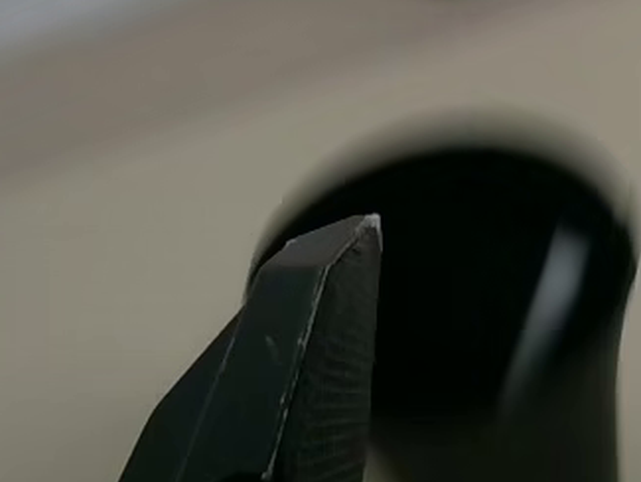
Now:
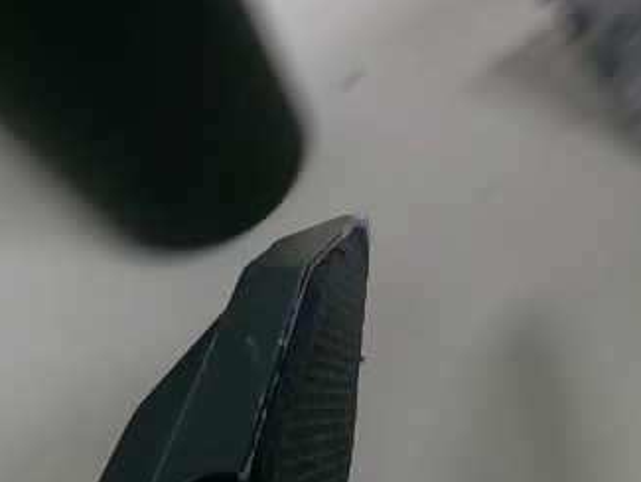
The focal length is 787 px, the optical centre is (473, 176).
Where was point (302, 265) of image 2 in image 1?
on the gripper
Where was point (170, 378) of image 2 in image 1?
on the gripper
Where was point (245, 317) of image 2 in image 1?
on the gripper
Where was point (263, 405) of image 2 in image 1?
on the gripper
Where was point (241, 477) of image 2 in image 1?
on the gripper
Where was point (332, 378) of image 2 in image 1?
on the gripper
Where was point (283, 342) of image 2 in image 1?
on the gripper
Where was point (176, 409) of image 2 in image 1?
on the gripper
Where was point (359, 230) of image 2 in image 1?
on the gripper
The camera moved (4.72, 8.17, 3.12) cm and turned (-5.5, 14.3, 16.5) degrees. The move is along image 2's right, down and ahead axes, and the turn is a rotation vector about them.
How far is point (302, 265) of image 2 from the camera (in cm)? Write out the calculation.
Match in image 1: it moves with the camera, so can't triangulate
Depth: about 7.8 cm
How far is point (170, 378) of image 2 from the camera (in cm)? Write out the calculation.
Match in image 1: it moves with the camera, so can't triangulate
Depth: about 6.7 cm
